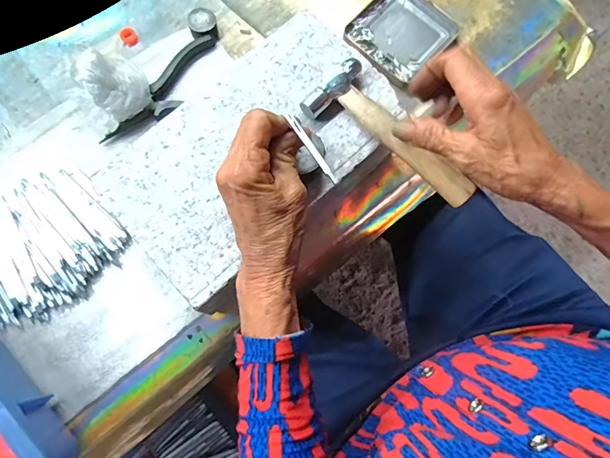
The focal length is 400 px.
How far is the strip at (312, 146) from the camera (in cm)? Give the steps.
Edge pixels: (287, 114), (336, 184)
Physical size across the line of sight ~ 5.6 cm
Size in the image = sqrt((336 - 287)**2 + (184 - 114)**2) = 85 px
Distance from the camera = focal length * physical size / size in the image = 400 * 5.6 / 85 = 26.4 cm
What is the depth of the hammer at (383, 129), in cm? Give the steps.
Edge pixels: (328, 70), (462, 204)
Physical size across the line of sight ~ 15.5 cm
Size in the image = sqrt((462 - 328)**2 + (204 - 70)**2) = 190 px
Distance from the camera = focal length * physical size / size in the image = 400 * 15.5 / 190 = 32.6 cm
